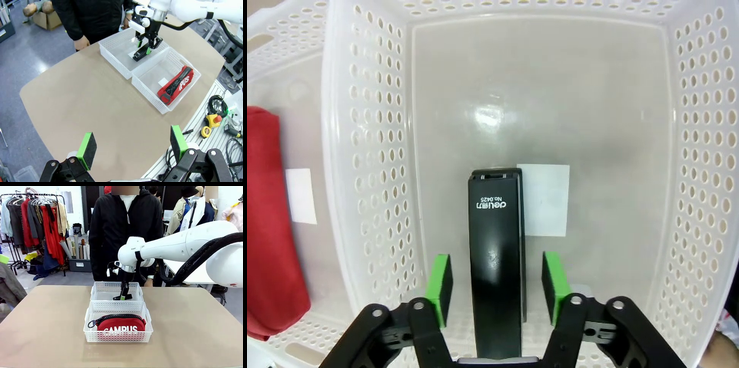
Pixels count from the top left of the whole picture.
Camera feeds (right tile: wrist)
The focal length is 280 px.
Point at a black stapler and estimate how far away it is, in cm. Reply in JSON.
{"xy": [494, 261], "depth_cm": 14.9}
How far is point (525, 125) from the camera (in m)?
0.18
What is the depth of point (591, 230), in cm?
18.7
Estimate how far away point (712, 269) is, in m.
0.12
